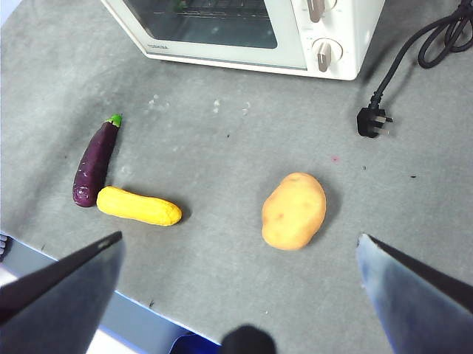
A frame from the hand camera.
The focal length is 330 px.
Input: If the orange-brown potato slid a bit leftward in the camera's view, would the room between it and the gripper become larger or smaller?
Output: smaller
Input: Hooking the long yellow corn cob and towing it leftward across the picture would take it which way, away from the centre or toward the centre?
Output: away from the centre
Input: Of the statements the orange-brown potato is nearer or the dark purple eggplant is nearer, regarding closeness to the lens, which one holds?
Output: the orange-brown potato is nearer
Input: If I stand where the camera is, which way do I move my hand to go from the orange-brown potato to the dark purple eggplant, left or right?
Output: left
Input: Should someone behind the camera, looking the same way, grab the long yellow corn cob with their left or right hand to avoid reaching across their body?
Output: left
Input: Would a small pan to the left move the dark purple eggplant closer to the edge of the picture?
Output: no
